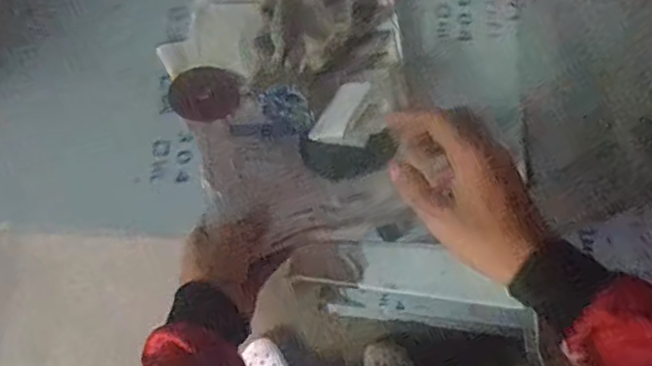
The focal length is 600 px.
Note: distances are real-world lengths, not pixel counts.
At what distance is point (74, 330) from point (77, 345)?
3.2cm

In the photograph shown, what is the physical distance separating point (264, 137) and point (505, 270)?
0.308m

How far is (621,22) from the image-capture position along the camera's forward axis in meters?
0.582

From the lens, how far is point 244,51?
2.068ft

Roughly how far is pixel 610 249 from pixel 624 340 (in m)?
0.316

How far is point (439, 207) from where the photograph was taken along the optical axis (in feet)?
1.321

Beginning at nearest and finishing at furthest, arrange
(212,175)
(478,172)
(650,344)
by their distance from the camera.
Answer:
(650,344), (478,172), (212,175)

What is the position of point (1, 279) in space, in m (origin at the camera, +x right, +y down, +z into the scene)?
(-0.699, 0.208, 1.285)

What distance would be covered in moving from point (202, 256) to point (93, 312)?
3.159ft

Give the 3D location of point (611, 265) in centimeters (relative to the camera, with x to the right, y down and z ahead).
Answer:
(29.6, 8.5, 61.8)

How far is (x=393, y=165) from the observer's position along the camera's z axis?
43.8 cm

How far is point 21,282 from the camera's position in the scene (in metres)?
1.289

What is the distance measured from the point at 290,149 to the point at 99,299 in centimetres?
90.9

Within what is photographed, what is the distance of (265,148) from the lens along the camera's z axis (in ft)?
1.965

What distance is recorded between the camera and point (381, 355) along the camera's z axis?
129.0cm

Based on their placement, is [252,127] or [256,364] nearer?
[252,127]

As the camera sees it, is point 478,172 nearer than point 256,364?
Yes

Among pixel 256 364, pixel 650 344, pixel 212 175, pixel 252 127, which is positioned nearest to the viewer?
pixel 650 344

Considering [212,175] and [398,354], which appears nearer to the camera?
[212,175]

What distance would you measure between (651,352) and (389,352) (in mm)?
1010

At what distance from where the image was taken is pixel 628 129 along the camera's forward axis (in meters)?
0.608

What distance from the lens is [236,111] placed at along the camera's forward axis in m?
0.616

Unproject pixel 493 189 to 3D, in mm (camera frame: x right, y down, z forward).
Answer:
(108, 4, 384)
